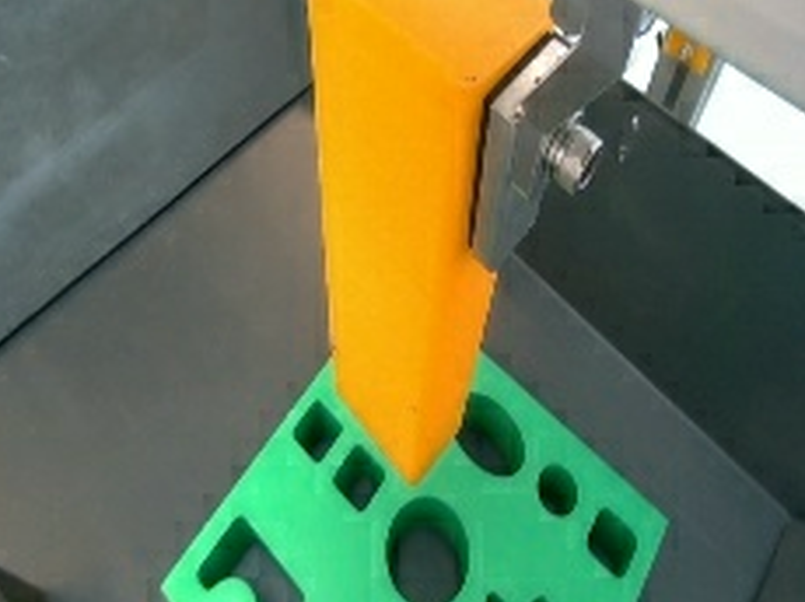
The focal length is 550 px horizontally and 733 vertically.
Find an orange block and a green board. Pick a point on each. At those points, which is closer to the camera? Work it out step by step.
Orange block: at (414, 29), depth ≈ 10.7 cm
Green board: at (505, 582), depth ≈ 33.5 cm
Compare the depths: 10.7 < 33.5
Closer: orange block
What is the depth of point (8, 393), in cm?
44.9
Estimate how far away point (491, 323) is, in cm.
47.1
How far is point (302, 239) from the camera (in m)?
0.512
